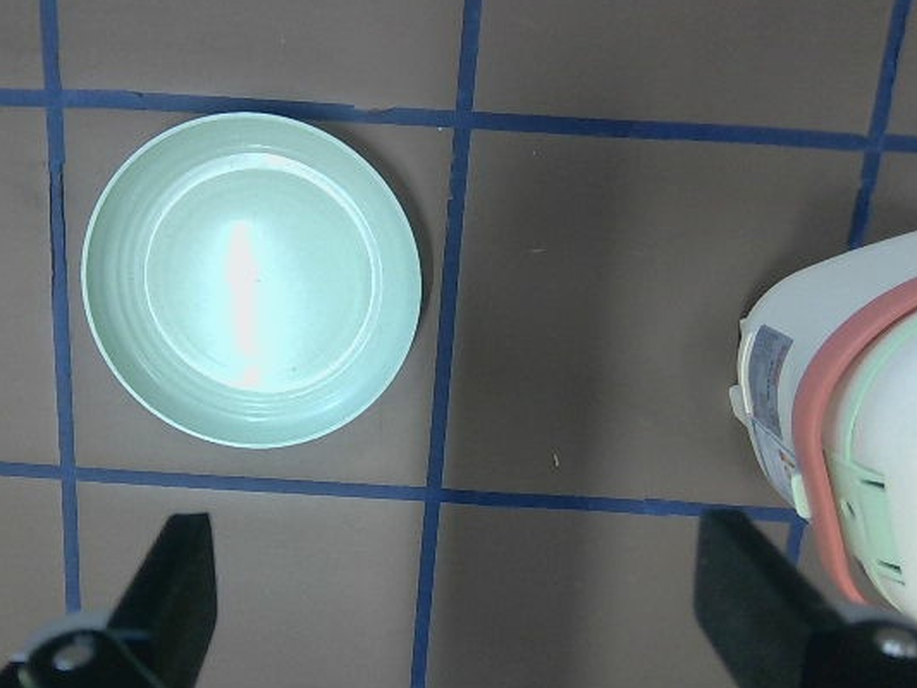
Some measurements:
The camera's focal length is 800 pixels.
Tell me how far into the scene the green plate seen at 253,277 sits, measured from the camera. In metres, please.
Approximately 0.487 metres.
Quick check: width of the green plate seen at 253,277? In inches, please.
About 8.1 inches across.
